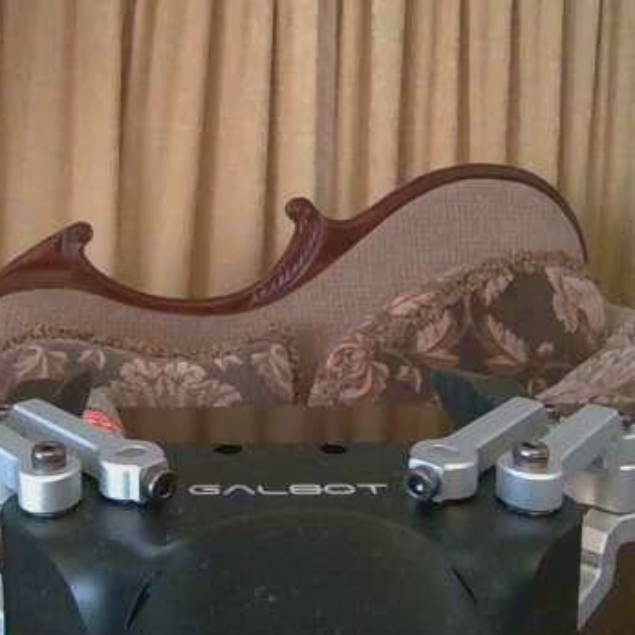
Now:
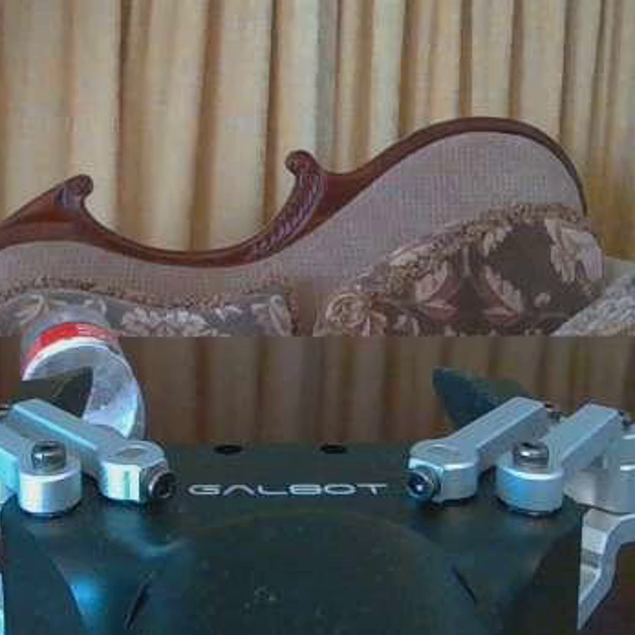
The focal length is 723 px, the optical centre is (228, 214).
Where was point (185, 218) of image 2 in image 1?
[185, 265]
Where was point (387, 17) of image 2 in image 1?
[385, 64]
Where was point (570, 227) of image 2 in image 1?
[571, 276]
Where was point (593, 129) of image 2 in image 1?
[592, 174]
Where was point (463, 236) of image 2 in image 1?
[465, 285]
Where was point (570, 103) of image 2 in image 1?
[568, 149]
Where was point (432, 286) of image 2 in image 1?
[434, 335]
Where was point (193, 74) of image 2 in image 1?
[192, 120]
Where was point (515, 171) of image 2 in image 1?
[515, 218]
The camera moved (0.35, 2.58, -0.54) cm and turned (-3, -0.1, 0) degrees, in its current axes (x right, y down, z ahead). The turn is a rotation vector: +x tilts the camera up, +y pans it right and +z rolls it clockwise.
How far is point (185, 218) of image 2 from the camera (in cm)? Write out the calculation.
Same point in image 1: (185, 265)
Lens distortion: small
With the camera's turn undone = (185, 265) rotated by (3, 0.1, 0) degrees = (186, 227)
Parallax in y = 227 - 218 = 9 px, too small to triangulate
Depth ~ 233.8 cm
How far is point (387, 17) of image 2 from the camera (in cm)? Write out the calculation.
Same point in image 1: (385, 64)
Lens distortion: small
With the camera's turn undone = (385, 64) rotated by (3, 0.1, 0) degrees = (388, 24)
Parallax in y = 24 - 17 = 7 px, too small to triangulate
Depth ~ 238.1 cm
